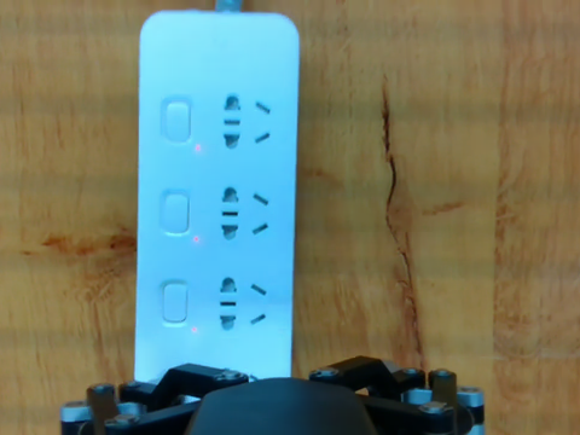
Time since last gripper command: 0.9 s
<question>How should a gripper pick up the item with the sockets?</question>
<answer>Grip it gently by its long sides, keeping clear of the switches and socket holes and not pulling on the cord.</answer>
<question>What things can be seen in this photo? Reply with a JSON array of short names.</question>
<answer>["power strip", "wooden surface", "black gripper"]</answer>
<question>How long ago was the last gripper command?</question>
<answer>0.9 s ago</answer>
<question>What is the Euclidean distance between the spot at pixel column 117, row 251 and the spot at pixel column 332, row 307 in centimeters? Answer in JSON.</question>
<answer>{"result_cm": 11.6}</answer>
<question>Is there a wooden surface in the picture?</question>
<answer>Yes, there is.</answer>
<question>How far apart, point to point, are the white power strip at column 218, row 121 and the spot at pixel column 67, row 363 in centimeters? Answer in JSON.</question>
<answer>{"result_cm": 15.0}</answer>
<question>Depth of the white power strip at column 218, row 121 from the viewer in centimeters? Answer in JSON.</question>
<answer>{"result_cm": 25.3}</answer>
